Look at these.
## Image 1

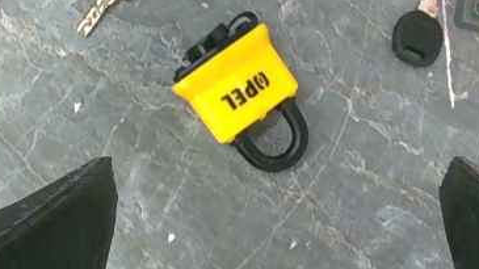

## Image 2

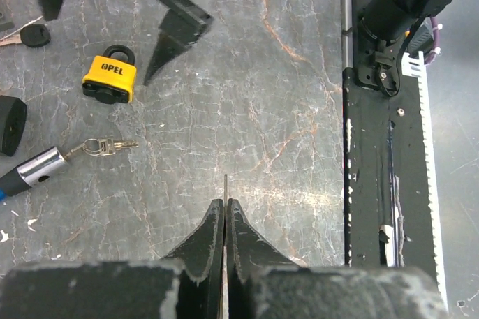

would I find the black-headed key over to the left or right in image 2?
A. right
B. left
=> B.
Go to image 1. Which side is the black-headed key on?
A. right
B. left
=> A.
